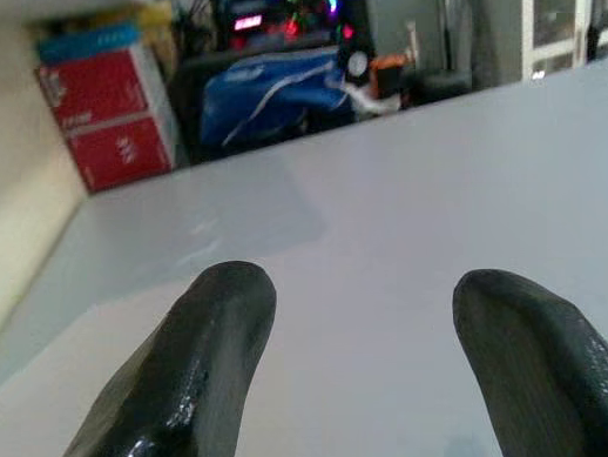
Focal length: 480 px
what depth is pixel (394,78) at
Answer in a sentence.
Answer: The camera is 0.941 m from pixel (394,78).
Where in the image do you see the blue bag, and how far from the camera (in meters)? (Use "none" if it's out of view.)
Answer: (281,91), 0.869 m
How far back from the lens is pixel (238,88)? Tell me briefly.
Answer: 0.884 m, roughly.
